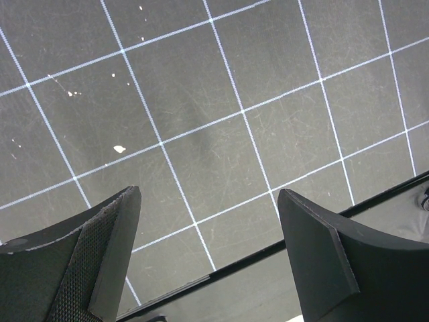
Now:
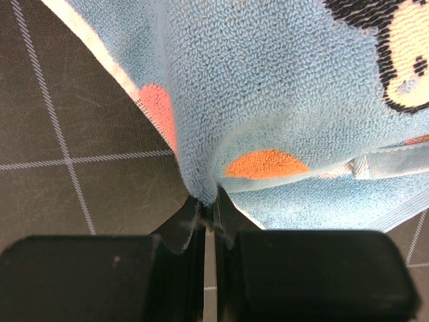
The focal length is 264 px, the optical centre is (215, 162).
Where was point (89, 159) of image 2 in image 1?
[170, 139]
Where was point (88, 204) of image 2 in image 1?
[172, 164]
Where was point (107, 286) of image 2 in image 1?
on the gripper
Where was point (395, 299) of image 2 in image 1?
on the gripper
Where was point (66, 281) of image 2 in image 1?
on the gripper
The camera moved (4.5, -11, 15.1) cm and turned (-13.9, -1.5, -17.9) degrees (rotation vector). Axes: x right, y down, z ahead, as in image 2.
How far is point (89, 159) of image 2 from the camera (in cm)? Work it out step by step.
Same point in image 1: (170, 139)
Lens distortion: small
Corrected for the turn = (170, 139) rotated by (13.9, 1.5, 17.9) degrees = (195, 60)
Shift in x = 195 - 89 = 106 px
Pixels from centre = 195 - 215 = -20 px
Depth = (focal length * move right - pixels from centre * move ahead) / shift = (264 * 4.5 - (-20) * 15.1) / 106 = (1188 - (-302)) / 106 = 1490 / 106 = 14.1 cm
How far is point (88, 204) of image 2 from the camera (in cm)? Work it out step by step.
Same point in image 1: (172, 164)
Lens distortion: small
Corrected for the turn = (172, 164) rotated by (13.9, 1.5, 17.9) degrees = (189, 87)
Shift in y = 87 - 204 = -117 px
Pixels from centre = 87 - 162 = -75 px
Depth = (focal length * move down - pixels from centre * move ahead) / shift = (264 * (-11) - (-75) * 15.1) / (-117) = (-2904 - (-1132.5)) / (-117) = -1771.5 / (-117) = 15.1 cm
